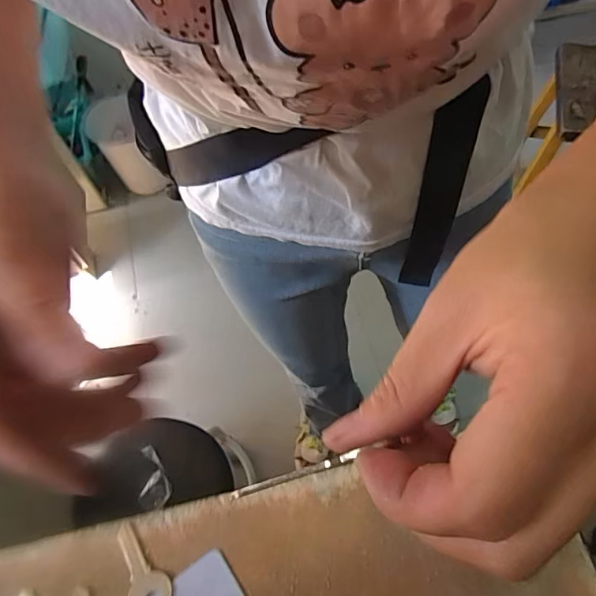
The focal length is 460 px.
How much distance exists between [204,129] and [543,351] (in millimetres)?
316

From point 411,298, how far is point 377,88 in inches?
14.35

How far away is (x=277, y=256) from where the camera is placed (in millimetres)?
457

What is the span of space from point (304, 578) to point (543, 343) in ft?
0.56

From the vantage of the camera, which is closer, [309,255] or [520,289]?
[520,289]

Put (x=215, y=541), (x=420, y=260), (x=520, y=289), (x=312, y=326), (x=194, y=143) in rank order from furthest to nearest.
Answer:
(x=312, y=326) > (x=420, y=260) > (x=194, y=143) > (x=215, y=541) > (x=520, y=289)

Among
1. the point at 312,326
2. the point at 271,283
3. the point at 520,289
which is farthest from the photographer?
the point at 312,326

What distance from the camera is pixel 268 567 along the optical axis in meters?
0.20

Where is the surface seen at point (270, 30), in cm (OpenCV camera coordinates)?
(-0.9, -10.2, 19.0)

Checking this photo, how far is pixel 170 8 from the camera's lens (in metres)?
0.18

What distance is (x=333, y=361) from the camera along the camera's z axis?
0.68 metres

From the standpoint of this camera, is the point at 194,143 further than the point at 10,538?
No

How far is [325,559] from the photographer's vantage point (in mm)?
204

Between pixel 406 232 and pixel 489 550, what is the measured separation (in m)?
0.33

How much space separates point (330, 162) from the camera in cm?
33.3

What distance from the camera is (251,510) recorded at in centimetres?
22.0

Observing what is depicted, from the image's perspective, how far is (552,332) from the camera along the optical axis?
0.09 metres

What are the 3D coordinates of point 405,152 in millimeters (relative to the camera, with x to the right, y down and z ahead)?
(78, -103, 332)

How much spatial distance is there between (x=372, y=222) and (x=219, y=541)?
252 mm

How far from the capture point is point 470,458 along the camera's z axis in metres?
0.09

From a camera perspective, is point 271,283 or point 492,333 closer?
point 492,333

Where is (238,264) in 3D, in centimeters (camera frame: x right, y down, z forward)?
(-5.8, -3.3, 48.0)

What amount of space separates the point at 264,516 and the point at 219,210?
25.7cm
